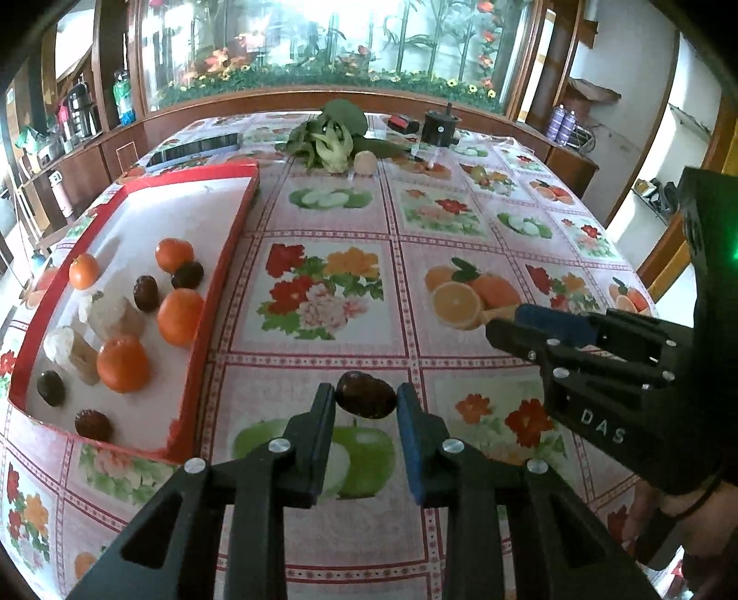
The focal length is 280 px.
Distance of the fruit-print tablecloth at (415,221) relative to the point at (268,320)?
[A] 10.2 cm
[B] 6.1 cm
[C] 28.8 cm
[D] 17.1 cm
[D] 17.1 cm
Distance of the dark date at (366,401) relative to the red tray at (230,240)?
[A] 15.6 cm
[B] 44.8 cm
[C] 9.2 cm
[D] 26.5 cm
[A] 15.6 cm
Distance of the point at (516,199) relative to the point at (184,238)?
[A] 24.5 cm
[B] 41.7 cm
[B] 41.7 cm
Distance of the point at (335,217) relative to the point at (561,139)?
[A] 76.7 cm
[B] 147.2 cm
[B] 147.2 cm
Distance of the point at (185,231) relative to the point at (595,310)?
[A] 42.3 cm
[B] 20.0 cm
[A] 42.3 cm
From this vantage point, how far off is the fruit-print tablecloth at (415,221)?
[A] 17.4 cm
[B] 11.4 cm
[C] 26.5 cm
[C] 26.5 cm
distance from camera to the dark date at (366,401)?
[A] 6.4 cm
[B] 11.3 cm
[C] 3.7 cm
[B] 11.3 cm
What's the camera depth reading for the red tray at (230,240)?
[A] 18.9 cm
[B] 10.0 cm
[A] 18.9 cm
